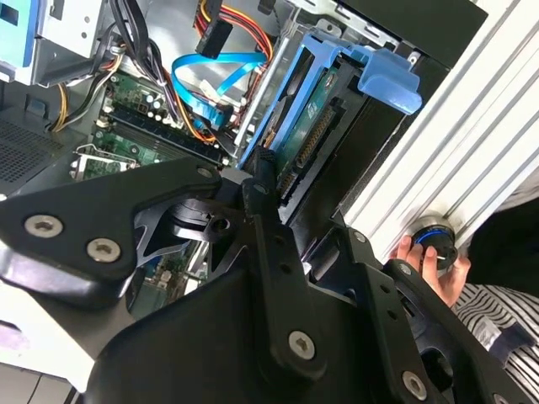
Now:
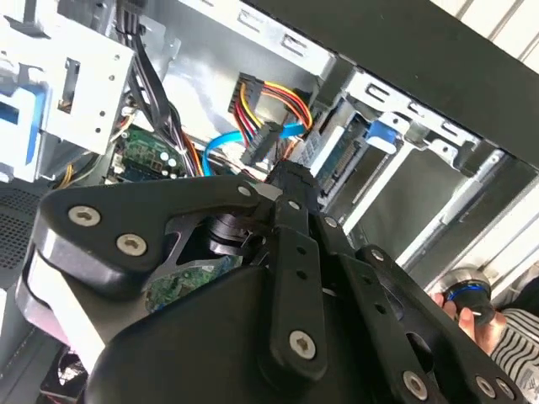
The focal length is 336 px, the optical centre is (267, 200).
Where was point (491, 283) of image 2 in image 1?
[455, 231]
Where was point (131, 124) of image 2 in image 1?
[119, 69]
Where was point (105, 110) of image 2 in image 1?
[89, 16]
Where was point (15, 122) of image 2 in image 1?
[15, 24]
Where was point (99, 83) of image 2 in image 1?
out of view
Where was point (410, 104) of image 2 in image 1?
[337, 8]
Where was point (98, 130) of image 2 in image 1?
[84, 34]
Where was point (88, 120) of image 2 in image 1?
[76, 26]
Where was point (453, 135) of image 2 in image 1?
[375, 37]
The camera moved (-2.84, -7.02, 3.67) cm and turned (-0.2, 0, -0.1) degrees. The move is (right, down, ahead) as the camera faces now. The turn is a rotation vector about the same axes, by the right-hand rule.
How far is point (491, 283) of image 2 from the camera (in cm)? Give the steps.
Match in image 1: (455, 231)
Lens distortion: small
With the camera's turn undone = (455, 231) rotated by (0.2, 0, 0.1) degrees = (455, 230)
Parallax in y = 230 - 283 = -53 px
Pixels from centre = 230 - 200 = 30 px
Depth = (focal length * move down - pixels from centre * move ahead) / parallax = (336 * (-7.02) - 30 * 3.67) / (-53) = (-2358.72 - 110.1) / (-53) = -2468.82 / (-53) = 46.6 cm
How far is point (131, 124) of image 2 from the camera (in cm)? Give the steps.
Match in image 1: (119, 69)
Lens distortion: small
With the camera's turn undone = (119, 69) rotated by (0.2, 0, 0.1) degrees = (119, 67)
Parallax in y = 67 - 124 = -57 px
Pixels from centre = 67 - 200 = -133 px
Depth = (focal length * move down - pixels from centre * move ahead) / parallax = (336 * (-7.02) - (-133) * 3.67) / (-57) = (-2358.72 - (-488.11)) / (-57) = -1870.61 / (-57) = 32.8 cm
